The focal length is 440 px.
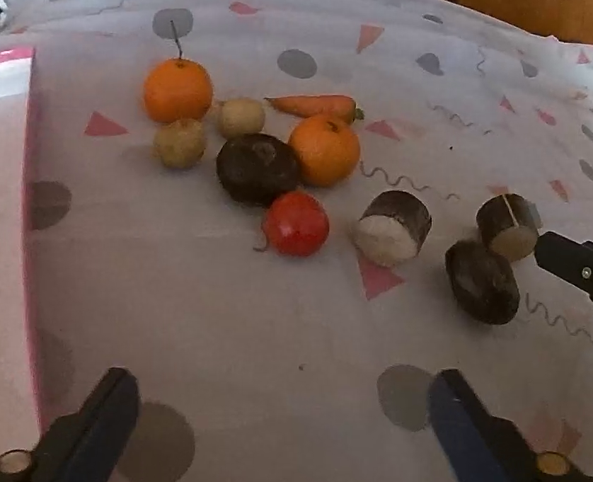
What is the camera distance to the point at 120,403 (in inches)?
3.57

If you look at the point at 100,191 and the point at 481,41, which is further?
the point at 481,41

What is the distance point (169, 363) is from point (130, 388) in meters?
0.06

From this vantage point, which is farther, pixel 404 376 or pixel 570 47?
pixel 570 47

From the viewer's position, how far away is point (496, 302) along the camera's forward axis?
7.42 inches

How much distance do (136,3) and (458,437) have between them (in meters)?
0.37

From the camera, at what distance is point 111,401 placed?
3.40 inches

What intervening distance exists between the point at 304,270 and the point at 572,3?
2.122ft

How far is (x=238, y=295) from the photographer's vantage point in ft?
0.59

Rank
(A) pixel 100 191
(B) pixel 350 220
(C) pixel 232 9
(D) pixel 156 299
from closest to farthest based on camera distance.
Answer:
(D) pixel 156 299 → (A) pixel 100 191 → (B) pixel 350 220 → (C) pixel 232 9

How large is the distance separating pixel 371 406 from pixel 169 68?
0.20m

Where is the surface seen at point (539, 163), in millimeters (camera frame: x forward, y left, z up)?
(333, -212, 68)

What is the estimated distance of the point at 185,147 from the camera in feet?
0.67

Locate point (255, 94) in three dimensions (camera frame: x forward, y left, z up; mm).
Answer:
(275, 26, 97)

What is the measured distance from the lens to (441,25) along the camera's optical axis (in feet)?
1.45

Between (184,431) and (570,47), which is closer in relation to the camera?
(184,431)

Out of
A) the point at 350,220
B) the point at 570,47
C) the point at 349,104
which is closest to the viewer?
the point at 350,220

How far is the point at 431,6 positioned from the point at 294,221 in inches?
16.51

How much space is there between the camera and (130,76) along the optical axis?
25.0 cm

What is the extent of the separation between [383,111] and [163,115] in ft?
0.53

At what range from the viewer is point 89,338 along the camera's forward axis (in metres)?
0.15

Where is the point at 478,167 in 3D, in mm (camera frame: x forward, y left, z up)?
(296, -133, 54)

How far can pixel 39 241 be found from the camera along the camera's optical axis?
16.5cm
